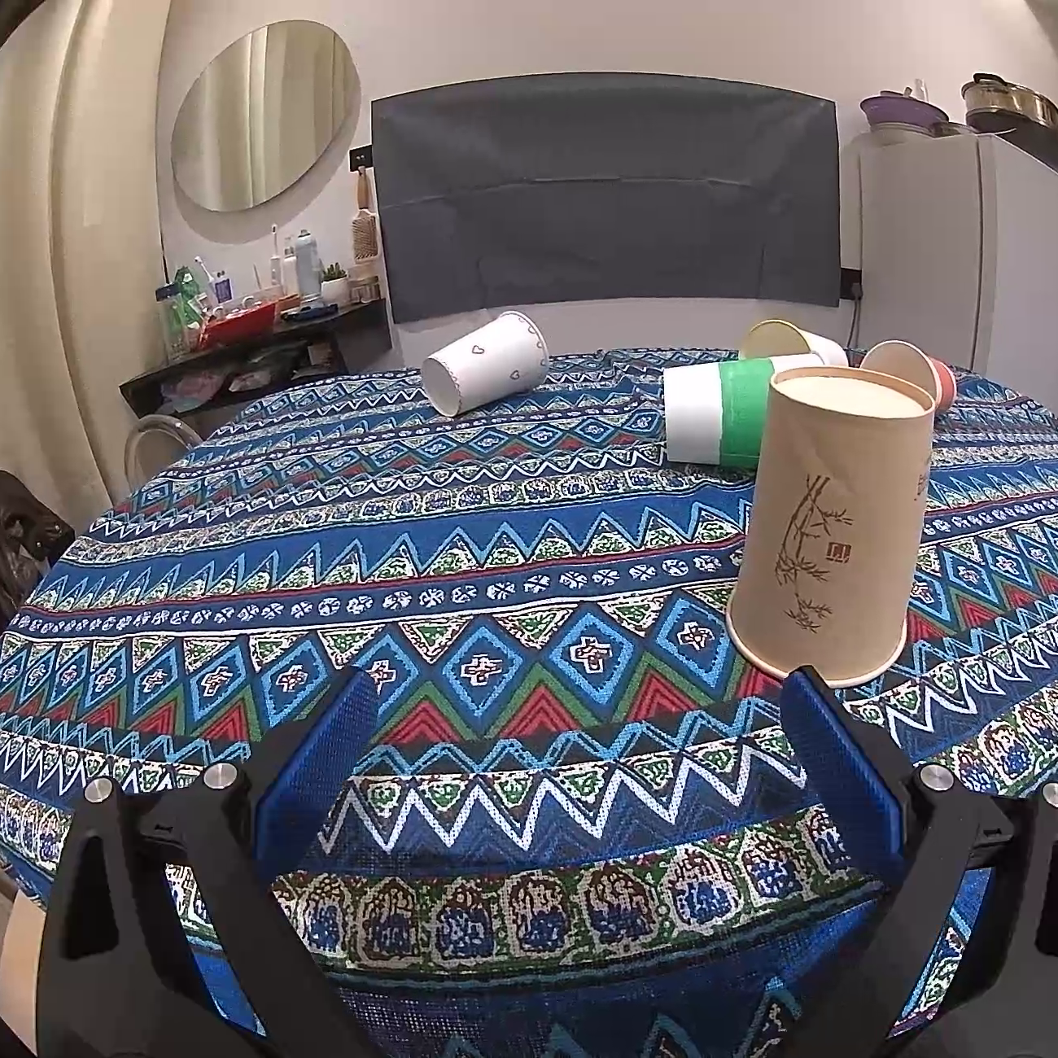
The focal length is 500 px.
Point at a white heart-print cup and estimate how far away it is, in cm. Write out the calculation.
Pixel: (488, 370)
Opposite edges: (426, 396), (543, 338)
Size in pixels = √((543 − 426)² + (396 − 338)²) = 131 px
True size ≈ 10.9 cm
Distance = focal length × true size / size in pixels = 500 × 10.9 / 131 = 41.6 cm
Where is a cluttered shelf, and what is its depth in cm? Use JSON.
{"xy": [252, 325], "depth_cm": 87.8}
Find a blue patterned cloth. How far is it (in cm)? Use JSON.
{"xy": [415, 570], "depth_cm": 21.3}
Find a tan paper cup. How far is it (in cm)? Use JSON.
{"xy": [830, 528], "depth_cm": 12.2}
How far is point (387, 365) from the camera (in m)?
1.114
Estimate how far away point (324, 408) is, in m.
0.454
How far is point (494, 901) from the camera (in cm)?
9.2
